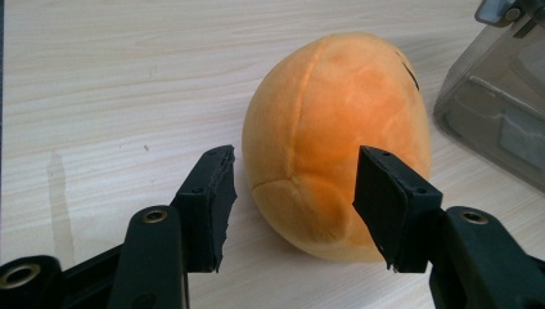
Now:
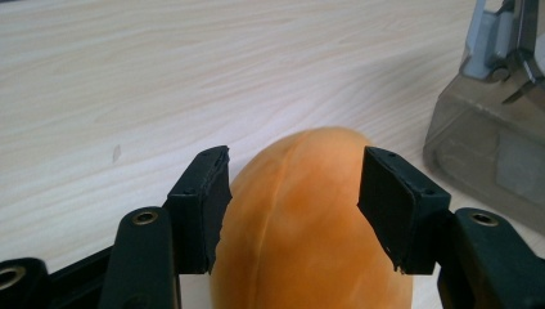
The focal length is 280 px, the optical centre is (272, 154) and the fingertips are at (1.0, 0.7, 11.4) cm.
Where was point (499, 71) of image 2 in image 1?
[512, 10]
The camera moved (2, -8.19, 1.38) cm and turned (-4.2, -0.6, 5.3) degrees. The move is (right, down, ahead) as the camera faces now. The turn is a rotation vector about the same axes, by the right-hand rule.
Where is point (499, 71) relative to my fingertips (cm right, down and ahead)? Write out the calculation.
Same point in image 1: (512, 10)
Lens distortion: small
Without the rotation = (512, 10) rotated by (4.2, 0.6, -5.3) degrees = (512, -42)
Parallax in y = -42 - 71 = -113 px
Pixels from centre = -42 - 154 = -196 px
Depth = (focal length · move down - pixels from centre · move ahead) / parallax = (280 · (-8.19) - (-196) · 1.38) / (-113) = (-2293.2 - (-270.48)) / (-113) = -2022.72 / (-113) = 17.9 cm
Right of the camera ≈ 14.7 cm
Down from the camera ≈ -5.4 cm
From the fingertips = (right, down, depth) - fingertips = (14.7, -5.4, 17.9) - (1.0, 0.7, 11.4) = (13.7, -6.1, 6.5) cm
Between the fingers? no
